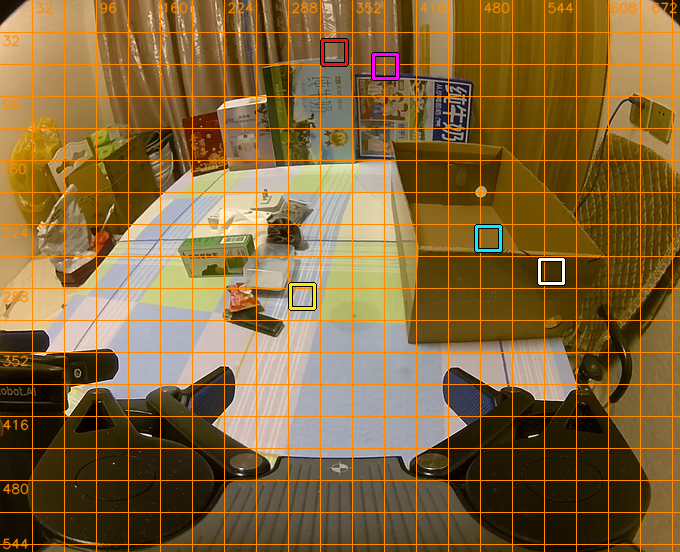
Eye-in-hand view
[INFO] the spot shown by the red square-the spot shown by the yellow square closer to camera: spot shown by the yellow square
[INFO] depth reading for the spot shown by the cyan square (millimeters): 492
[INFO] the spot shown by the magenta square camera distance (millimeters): 1262
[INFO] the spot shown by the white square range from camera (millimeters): 265
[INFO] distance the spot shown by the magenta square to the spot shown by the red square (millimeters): 260
